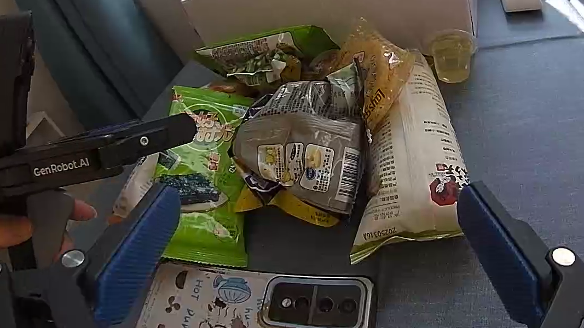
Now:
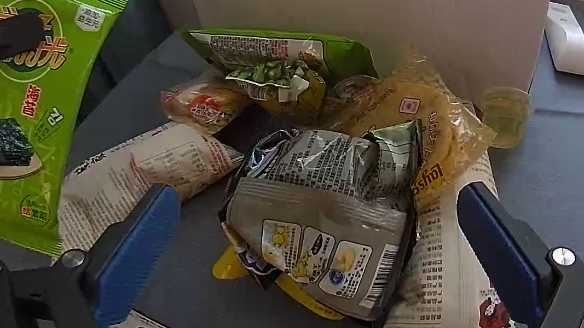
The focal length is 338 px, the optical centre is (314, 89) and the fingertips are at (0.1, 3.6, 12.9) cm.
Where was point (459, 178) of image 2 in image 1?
[399, 96]
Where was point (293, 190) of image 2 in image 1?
[273, 120]
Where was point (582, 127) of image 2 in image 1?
[531, 52]
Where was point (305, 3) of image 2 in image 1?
[276, 8]
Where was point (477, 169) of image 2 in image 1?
[421, 92]
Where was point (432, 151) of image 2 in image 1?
[374, 82]
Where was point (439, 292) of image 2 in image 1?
[393, 177]
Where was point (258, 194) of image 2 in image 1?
[251, 129]
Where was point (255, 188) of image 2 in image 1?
[249, 125]
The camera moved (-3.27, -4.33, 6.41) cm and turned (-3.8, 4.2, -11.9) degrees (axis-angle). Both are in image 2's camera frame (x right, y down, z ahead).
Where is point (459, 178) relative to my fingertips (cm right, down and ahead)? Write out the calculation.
Same point in image 1: (399, 96)
Lens distortion: too large to triangulate
Depth by eye: about 15.7 cm
Right of the camera: about 7.4 cm
Down from the camera: about 4.5 cm
From the fingertips = (right, down, depth) - fingertips = (7.4, 4.5, 15.7) - (0.1, 3.6, 12.9) = (7.3, 0.9, 2.8) cm
Between the fingers? no
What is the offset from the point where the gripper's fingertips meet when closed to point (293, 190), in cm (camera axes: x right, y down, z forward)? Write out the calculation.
Same point in image 1: (273, 120)
Lens distortion: small
Without the rotation = (273, 120) rotated by (3.8, -4.2, 11.9) degrees = (245, 86)
Parallax in y = 86 - 190 = -104 px
Pixels from centre = 86 - 89 = -3 px
Depth = (focal length * move down - pixels from centre * move ahead) / parallax = (338 * (-4.33) - (-3) * 6.41) / (-104) = (-1463.54 - (-19.23)) / (-104) = -1444.31 / (-104) = 13.9 cm
Right of the camera = (x - centre x) * depth / focal length = (293 - 314) * 13.9 / 338 = -0.9 cm
Down from the camera = (y - centre y) * depth / focal length = (190 - 89) * 13.9 / 338 = 4.2 cm
From the fingertips = (right, down, depth) - fingertips = (-0.9, 4.2, 13.9) - (0.1, 3.6, 12.9) = (-1.0, 0.6, 1.0) cm
Between the fingers? maybe
